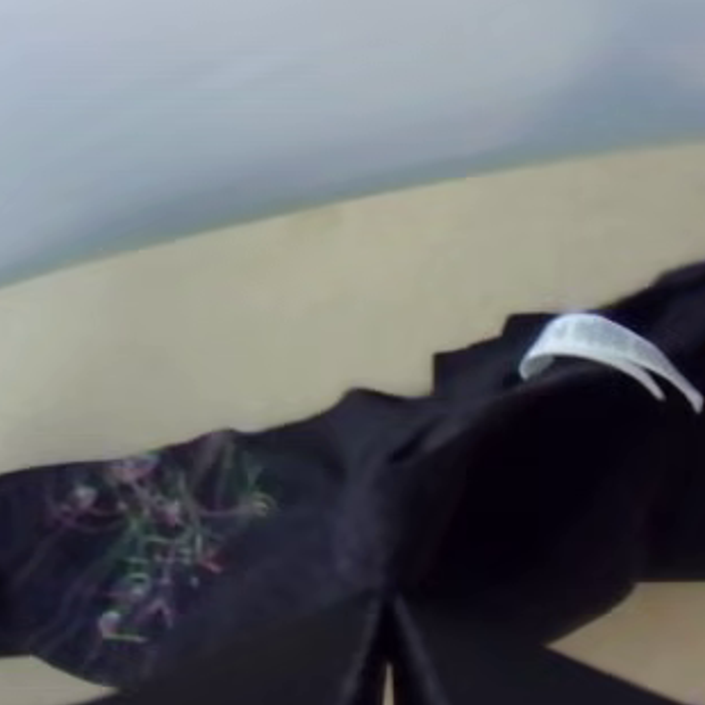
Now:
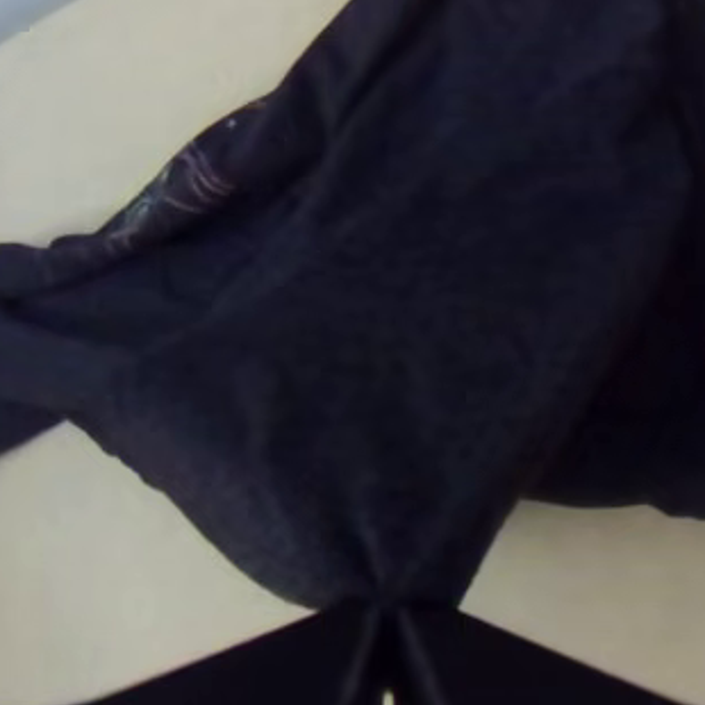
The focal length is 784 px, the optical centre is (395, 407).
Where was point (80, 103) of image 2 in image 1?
[173, 349]
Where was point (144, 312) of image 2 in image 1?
[236, 565]
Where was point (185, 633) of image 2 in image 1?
out of view
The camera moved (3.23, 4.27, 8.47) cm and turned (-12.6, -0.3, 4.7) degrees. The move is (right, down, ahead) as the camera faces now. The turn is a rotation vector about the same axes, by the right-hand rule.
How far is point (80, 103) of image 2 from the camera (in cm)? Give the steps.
In image 1: (173, 349)
Lens distortion: too large to triangulate
Depth by eye ≈ 42.3 cm
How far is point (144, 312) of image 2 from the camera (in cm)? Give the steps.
In image 1: (236, 565)
Lens distortion: too large to triangulate
Depth by eye ≈ 33.8 cm
